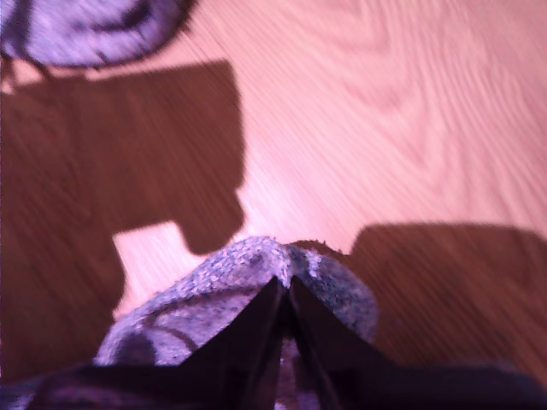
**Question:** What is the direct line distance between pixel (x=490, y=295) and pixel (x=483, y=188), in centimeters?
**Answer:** Approximately 5.0 cm.

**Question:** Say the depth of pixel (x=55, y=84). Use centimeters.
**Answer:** The camera is 20.8 cm from pixel (x=55, y=84).

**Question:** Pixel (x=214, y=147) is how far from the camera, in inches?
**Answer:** About 7.8 in.

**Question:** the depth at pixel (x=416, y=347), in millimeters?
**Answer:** 179 mm, roughly.

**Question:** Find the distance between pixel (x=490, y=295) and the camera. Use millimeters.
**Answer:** Roughly 179 mm from the viewpoint.

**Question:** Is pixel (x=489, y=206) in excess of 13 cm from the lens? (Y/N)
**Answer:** Y

